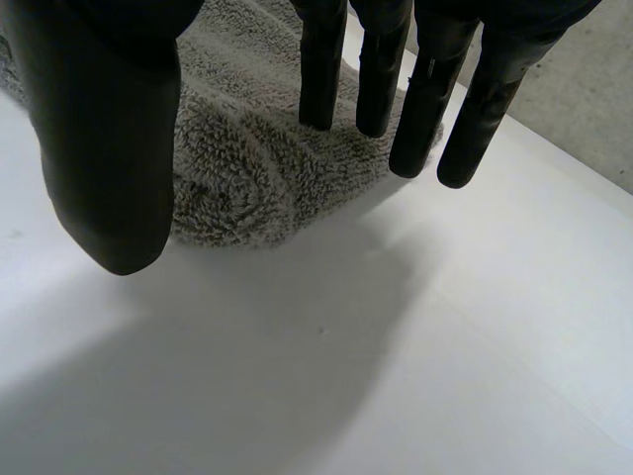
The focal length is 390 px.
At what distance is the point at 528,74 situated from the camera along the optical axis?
23.08 inches

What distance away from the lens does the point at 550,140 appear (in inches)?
23.48

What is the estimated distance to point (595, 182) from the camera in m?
0.528

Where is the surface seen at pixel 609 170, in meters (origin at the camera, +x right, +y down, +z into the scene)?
(0.436, -0.093, 0.567)

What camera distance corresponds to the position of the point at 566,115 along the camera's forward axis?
576mm

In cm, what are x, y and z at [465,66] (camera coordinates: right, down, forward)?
(24.7, -27.2, 62.8)

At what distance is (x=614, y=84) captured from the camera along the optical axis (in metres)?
0.534

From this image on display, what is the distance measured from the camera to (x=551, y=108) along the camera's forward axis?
1.916 ft

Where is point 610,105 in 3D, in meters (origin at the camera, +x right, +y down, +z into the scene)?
(0.420, -0.182, 0.544)

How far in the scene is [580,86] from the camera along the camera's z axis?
556 millimetres

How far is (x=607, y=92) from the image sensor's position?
0.541 meters

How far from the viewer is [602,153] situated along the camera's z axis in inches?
22.28
